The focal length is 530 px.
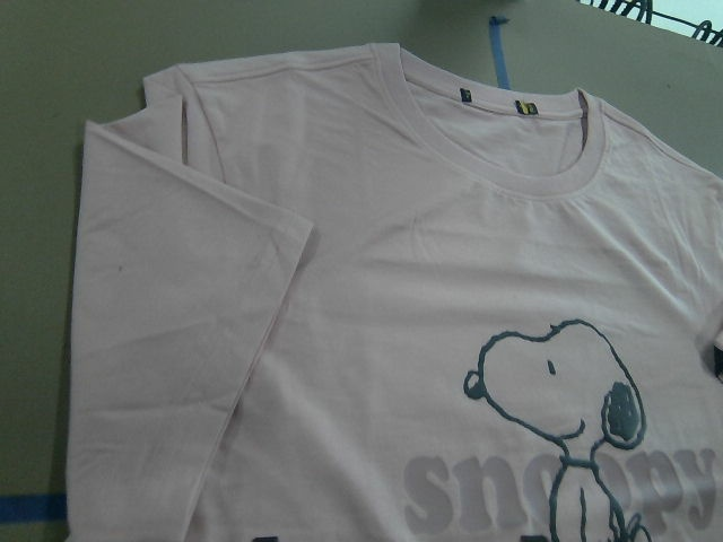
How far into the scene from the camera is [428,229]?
0.317m

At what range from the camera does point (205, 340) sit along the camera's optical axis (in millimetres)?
245

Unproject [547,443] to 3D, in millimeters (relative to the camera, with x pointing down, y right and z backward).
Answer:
(93, 102, -289)

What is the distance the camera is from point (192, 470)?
0.223 metres

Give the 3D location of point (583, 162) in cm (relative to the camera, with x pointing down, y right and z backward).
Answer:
(-8.3, 16.5, -39.1)

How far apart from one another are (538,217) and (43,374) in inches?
11.63

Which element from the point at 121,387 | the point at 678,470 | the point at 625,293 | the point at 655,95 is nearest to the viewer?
the point at 121,387

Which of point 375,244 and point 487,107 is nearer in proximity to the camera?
point 375,244

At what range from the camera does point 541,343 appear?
0.313m

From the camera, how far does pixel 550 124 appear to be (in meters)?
0.395

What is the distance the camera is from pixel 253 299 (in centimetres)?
26.2

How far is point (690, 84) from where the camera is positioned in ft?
1.598

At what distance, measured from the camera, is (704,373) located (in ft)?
1.149

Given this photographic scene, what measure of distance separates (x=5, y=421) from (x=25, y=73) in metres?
0.175

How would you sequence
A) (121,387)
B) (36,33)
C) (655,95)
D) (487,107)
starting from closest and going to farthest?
(121,387), (36,33), (487,107), (655,95)

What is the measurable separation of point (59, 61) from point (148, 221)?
0.345 ft

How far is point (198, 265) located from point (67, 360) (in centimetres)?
7.0

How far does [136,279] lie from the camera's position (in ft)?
0.806

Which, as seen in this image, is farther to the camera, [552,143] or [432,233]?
[552,143]

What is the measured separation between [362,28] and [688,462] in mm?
350

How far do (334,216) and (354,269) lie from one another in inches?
1.31

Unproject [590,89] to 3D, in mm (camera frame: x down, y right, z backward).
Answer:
(-151, 187, -429)

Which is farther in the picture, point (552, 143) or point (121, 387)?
point (552, 143)
